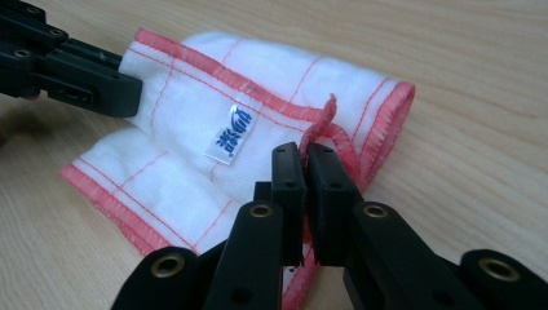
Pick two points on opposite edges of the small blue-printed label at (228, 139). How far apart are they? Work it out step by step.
True size ≈ 2.3 cm
Endpoints: (217, 159), (246, 110)
Size in pixels = sqrt((246 - 217)^2 + (159 - 110)^2) = 57 px
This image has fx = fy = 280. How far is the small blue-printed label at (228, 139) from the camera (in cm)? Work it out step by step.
Depth = focal length * true size / size in pixels = 280 * 2.3 / 57 = 11.3 cm
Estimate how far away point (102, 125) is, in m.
0.18
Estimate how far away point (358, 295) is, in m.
0.07
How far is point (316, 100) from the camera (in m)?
0.11
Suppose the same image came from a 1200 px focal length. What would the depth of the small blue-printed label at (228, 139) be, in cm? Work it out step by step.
Depth = focal length * true size / size in pixels = 1200 * 2.3 / 57 = 48.4 cm
